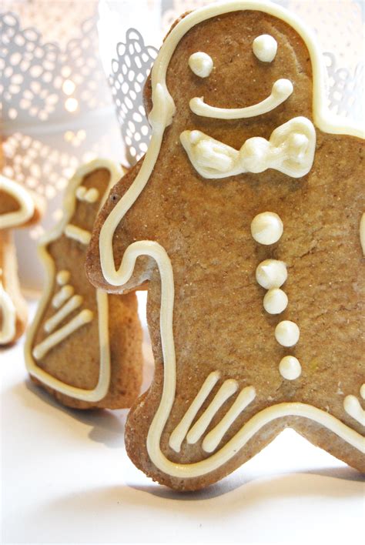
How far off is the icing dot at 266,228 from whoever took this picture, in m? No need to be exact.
0.25

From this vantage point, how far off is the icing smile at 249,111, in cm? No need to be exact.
25

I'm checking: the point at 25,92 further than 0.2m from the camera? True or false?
True.

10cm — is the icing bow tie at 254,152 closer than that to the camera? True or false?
False.

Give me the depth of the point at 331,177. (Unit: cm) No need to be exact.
26

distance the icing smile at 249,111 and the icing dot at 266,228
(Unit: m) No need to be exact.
0.03

